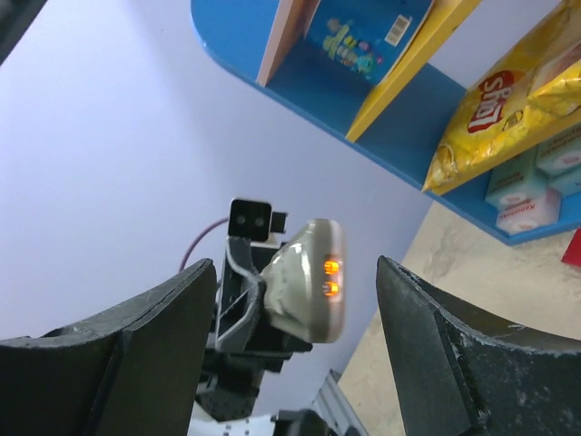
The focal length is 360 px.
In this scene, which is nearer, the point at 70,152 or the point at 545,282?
the point at 545,282

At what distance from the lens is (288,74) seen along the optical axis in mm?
448

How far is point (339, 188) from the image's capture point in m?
0.774

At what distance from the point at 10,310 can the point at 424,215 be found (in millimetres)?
872

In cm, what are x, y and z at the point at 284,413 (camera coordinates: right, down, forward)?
(-1.8, 26.2, 48.9)

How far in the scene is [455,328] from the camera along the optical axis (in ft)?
0.248

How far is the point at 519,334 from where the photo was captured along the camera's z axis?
70 millimetres

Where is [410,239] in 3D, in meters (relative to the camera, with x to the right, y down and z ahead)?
(0.252, 0.035, 0.796)

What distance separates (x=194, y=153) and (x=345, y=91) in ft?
1.243

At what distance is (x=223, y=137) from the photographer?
29.02 inches

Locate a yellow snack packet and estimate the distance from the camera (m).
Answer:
(490, 118), 0.373 m

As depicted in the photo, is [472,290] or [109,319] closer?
[109,319]

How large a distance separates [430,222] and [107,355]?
74.7 cm

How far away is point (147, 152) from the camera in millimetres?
716

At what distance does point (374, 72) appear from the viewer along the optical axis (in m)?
0.388

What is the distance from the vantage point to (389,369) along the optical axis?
59.8 cm

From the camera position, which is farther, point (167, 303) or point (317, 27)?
point (317, 27)
